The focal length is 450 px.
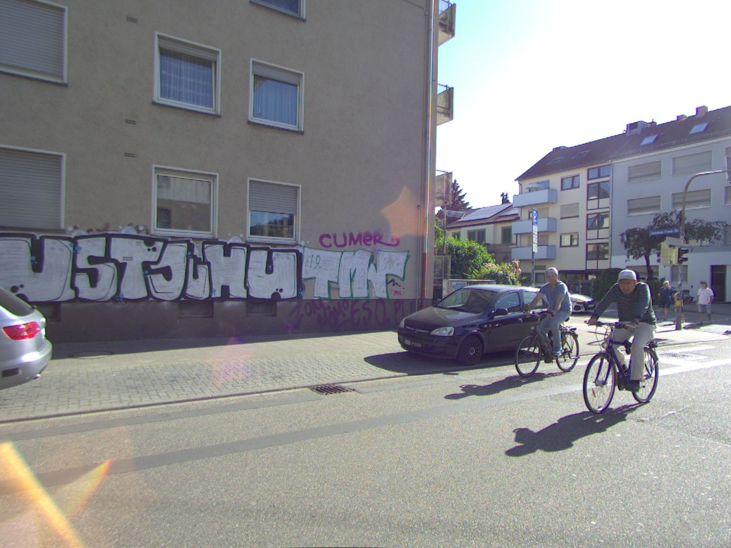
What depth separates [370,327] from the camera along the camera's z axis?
12.6 meters

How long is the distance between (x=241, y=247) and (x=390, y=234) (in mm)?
4396

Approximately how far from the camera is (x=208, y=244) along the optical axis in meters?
10.1

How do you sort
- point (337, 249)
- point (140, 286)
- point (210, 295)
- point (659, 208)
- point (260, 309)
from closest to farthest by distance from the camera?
1. point (140, 286)
2. point (210, 295)
3. point (260, 309)
4. point (337, 249)
5. point (659, 208)

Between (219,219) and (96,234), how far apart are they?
8.25 ft

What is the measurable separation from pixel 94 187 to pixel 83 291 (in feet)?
6.66

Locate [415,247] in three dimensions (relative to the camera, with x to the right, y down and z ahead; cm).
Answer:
(144, -76, 1333)

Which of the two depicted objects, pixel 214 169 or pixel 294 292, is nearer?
pixel 214 169

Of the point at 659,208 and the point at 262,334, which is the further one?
the point at 659,208

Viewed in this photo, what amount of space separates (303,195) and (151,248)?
12.6 ft

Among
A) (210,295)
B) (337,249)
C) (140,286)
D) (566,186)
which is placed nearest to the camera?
(140,286)

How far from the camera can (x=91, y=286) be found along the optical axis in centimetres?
880

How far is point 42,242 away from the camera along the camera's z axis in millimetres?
8332

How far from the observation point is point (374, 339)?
34.5ft

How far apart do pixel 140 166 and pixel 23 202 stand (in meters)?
2.23

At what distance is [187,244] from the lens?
9828 millimetres

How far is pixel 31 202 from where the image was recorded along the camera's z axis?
8305 mm

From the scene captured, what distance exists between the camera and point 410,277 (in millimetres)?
13339

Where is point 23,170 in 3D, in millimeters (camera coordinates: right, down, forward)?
(-6514, -1901, 8230)

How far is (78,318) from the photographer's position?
8694mm

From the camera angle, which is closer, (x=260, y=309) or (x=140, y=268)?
(x=140, y=268)

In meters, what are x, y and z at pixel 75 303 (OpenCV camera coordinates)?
(-5.78, 0.56, 8.65)

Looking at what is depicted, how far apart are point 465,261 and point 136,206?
432 inches
